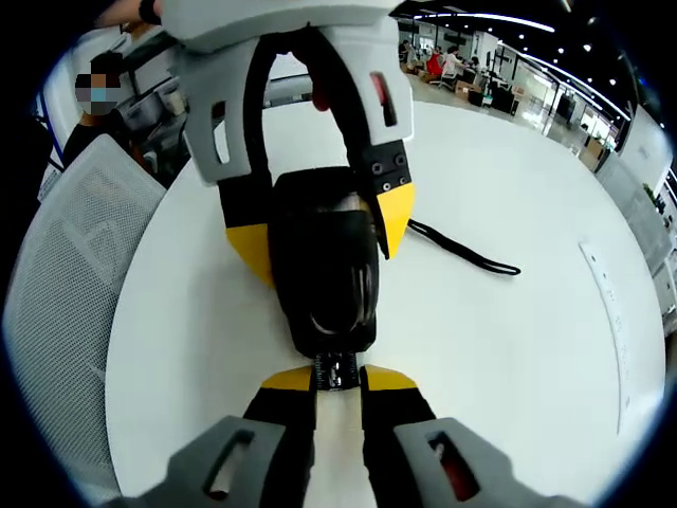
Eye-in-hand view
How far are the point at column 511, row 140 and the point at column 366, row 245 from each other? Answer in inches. About 19.8 inches.
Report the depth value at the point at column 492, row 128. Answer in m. About 0.352 metres.
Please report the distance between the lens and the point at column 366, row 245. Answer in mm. About 86 millimetres.
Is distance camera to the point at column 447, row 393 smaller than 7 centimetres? No.
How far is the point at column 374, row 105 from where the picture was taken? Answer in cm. About 7.7 centimetres.
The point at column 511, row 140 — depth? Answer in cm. About 32.7 centimetres.
